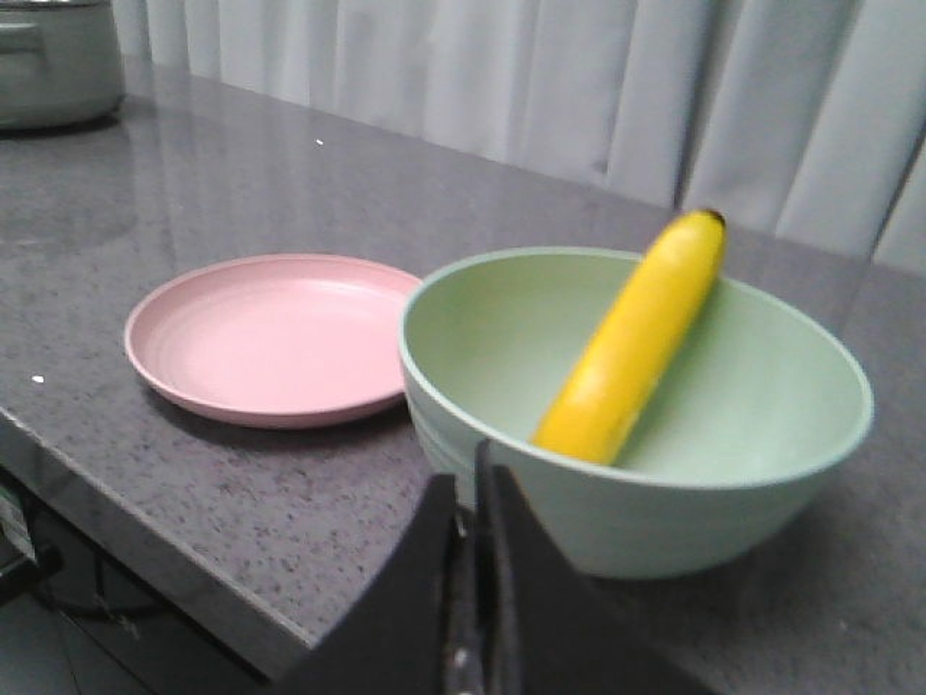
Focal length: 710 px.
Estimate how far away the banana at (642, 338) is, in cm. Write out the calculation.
Actual span ~ 4.0 cm
Endpoints: (604, 316), (674, 356)
Span in pixels = sqrt((674 - 604)**2 + (356 - 316)**2) = 81 px
Distance = focal length * actual span / span in pixels = 710 * 4.0 / 81 = 35.1 cm
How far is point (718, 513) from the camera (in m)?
0.239
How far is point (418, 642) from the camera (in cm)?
6.9
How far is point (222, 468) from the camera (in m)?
0.370
